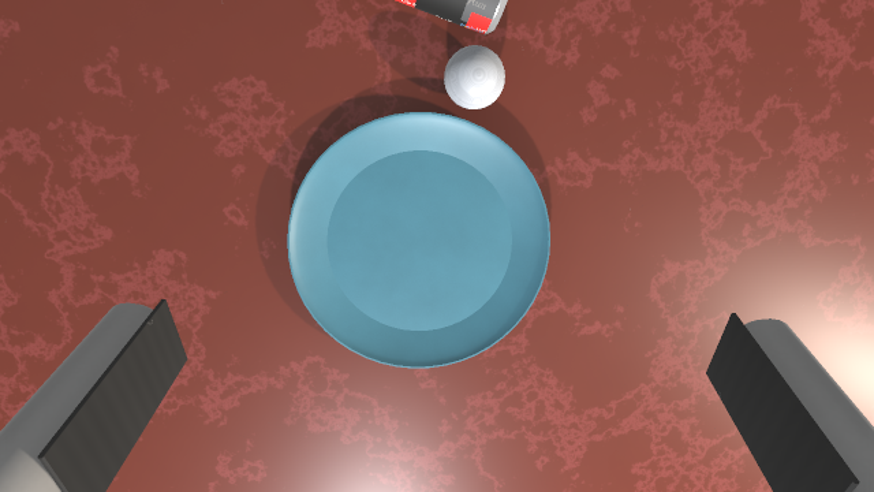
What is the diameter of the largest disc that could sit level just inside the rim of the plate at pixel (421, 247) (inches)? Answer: 7.8 inches
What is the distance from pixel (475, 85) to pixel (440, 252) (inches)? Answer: 5.2 inches
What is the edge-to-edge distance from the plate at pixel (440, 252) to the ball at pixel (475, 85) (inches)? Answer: 0.3 inches
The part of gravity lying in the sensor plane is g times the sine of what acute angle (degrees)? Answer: 14°
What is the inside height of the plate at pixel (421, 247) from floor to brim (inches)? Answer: 0.5 inches
